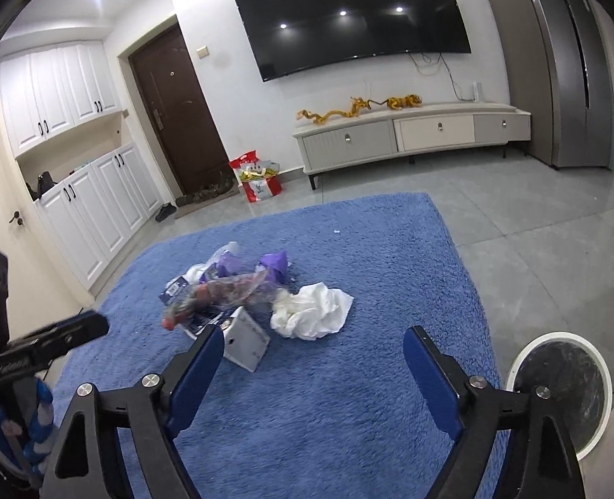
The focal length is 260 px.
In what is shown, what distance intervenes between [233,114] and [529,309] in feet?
6.760

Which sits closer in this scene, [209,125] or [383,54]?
[383,54]

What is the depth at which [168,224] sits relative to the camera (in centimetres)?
218.8

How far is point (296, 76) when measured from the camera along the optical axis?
1.493 metres

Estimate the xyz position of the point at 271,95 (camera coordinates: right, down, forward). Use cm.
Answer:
(-25.7, -110.4, 158.9)

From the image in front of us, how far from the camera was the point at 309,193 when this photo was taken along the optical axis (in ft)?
5.544

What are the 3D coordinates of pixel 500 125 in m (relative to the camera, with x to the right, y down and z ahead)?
(1.365, -0.905, 1.278)

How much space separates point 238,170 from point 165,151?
4.492 ft

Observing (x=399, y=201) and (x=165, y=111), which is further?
(x=165, y=111)

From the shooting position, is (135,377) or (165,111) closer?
(135,377)

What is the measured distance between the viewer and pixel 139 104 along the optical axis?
200.5 centimetres

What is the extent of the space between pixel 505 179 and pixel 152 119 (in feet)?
10.728

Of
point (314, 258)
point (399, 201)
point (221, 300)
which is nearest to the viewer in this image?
point (221, 300)

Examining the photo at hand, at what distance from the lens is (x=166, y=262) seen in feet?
1.360

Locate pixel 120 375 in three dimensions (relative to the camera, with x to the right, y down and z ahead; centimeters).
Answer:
(-23.3, 15.3, 22.5)

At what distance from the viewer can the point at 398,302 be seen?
0.209m

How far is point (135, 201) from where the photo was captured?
84.36 inches

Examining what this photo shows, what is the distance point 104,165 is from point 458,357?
2.685 metres

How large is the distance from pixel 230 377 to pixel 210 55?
2.064m

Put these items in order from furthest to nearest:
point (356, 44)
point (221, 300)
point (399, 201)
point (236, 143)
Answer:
point (236, 143) > point (356, 44) > point (399, 201) > point (221, 300)

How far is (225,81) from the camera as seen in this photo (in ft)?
5.012

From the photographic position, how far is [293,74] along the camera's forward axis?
148.6cm

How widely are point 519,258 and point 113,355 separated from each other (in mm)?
1172
